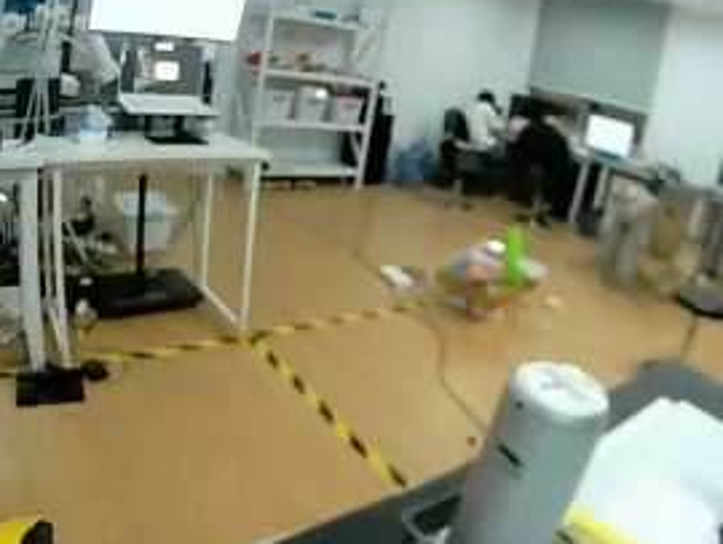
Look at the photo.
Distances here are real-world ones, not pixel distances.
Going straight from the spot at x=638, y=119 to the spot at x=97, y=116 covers 4.8 m.
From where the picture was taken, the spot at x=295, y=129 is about 5.0 m away.
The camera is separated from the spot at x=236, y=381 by 2.0 m.
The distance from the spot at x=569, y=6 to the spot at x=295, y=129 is 3.1 m.
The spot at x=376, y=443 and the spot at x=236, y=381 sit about 0.6 m from each other.
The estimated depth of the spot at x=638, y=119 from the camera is 4.8 m.
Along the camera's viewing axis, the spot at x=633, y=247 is 3.5 m out.
